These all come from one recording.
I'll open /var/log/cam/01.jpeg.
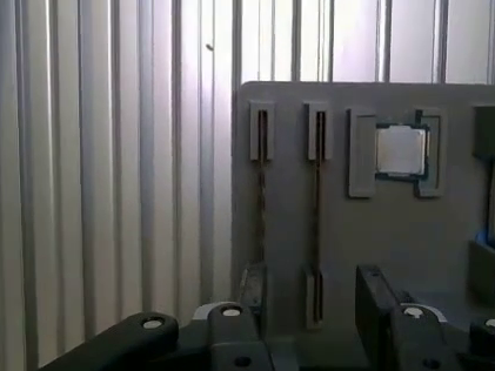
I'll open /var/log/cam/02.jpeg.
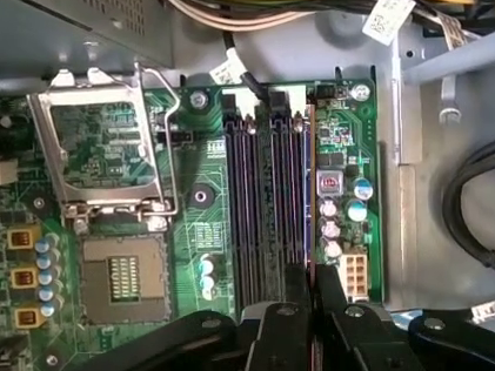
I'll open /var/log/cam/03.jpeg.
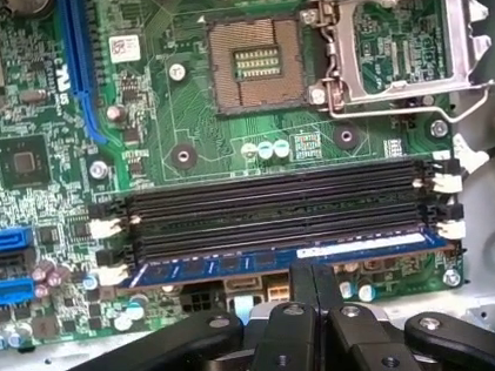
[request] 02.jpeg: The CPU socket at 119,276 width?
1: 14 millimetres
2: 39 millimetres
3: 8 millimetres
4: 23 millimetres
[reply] 2
